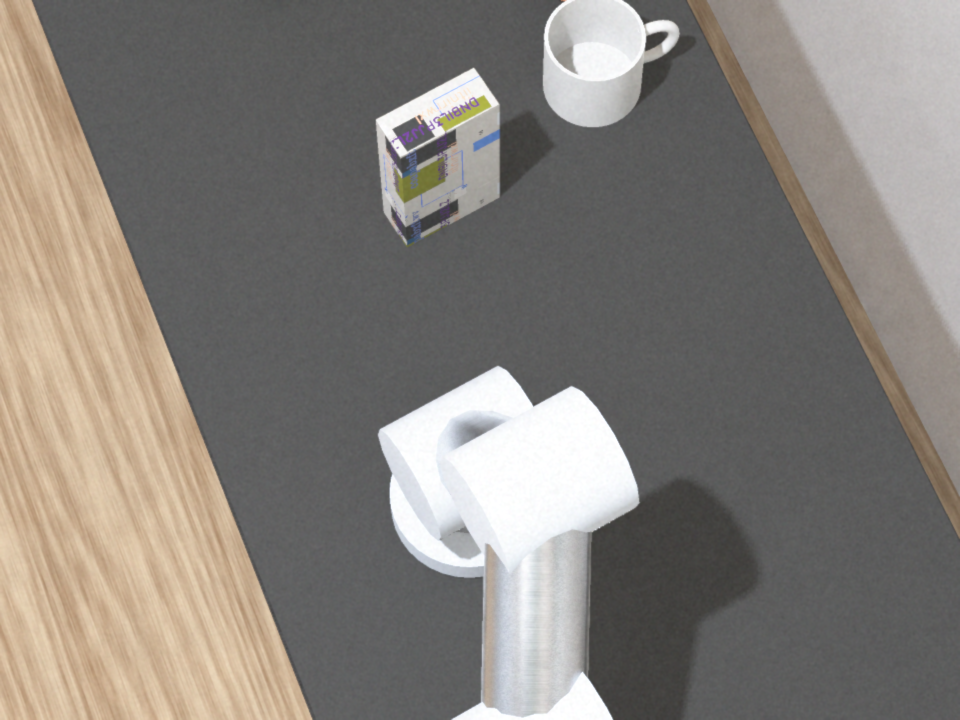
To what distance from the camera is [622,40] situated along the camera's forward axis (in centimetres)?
241.0

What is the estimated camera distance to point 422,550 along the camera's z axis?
7.236 feet

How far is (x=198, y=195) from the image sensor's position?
237.6 centimetres

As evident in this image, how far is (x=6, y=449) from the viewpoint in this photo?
3177 mm

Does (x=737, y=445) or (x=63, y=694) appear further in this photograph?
(x=63, y=694)

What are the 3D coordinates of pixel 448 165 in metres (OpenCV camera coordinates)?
(-0.027, -0.165, 2.261)

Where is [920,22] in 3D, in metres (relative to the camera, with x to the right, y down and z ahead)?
(0.448, -0.343, 2.707)

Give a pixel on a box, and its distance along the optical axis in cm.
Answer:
(439,157), 223.9 cm

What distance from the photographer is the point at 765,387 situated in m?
2.30

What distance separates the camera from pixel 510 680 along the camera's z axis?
1.92 meters

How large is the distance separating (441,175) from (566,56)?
0.23 metres

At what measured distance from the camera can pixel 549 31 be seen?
2.36m

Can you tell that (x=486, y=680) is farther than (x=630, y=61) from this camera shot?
No

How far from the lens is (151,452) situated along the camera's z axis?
10.414 feet

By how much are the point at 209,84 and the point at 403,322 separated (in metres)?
0.30

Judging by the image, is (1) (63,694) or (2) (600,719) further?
(1) (63,694)

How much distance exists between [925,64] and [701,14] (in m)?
0.71

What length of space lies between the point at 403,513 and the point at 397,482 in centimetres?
4.2
